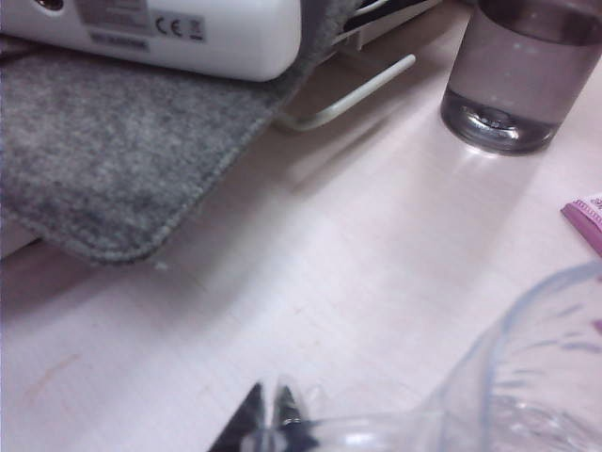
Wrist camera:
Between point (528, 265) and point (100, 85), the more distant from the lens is point (528, 265).
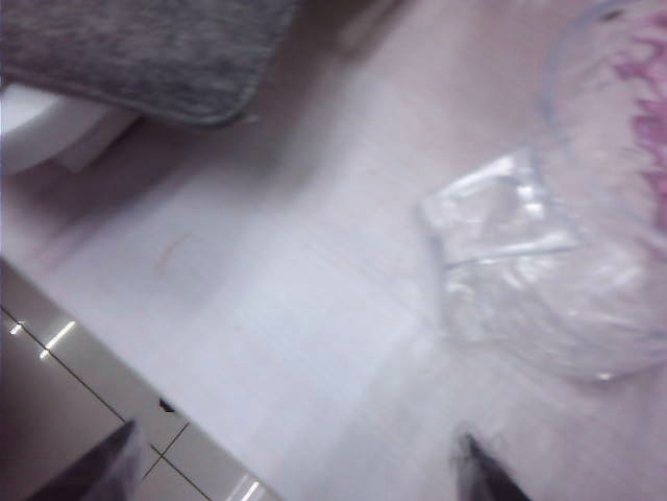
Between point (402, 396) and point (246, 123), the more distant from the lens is point (246, 123).
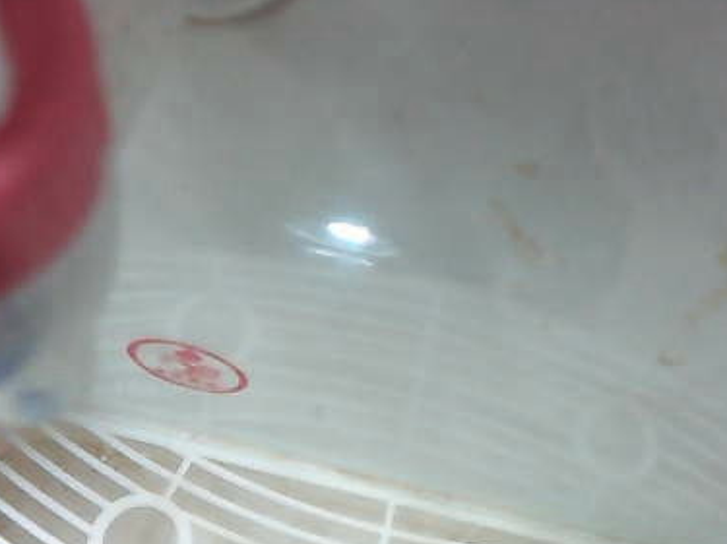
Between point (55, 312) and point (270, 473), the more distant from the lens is point (270, 473).
